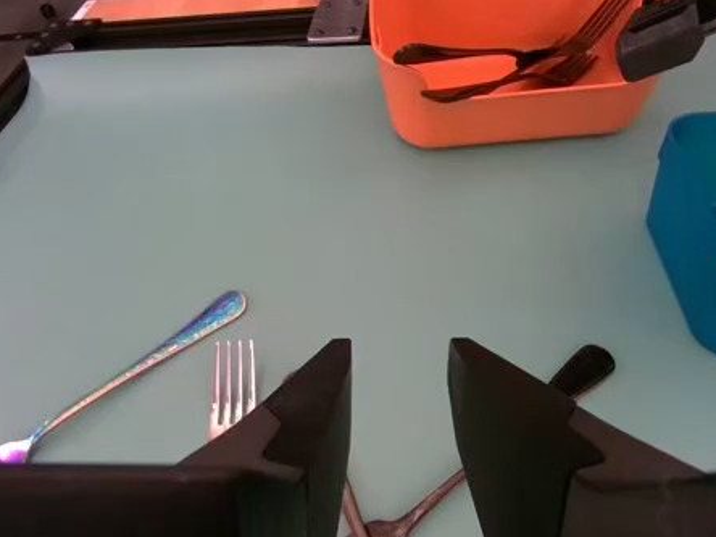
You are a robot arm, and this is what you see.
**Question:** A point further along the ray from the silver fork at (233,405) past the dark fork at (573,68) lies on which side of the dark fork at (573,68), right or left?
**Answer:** right

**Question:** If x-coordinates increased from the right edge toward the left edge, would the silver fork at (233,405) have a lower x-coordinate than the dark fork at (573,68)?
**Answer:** no

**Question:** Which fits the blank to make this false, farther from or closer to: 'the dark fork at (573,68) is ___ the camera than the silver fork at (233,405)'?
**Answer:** closer to

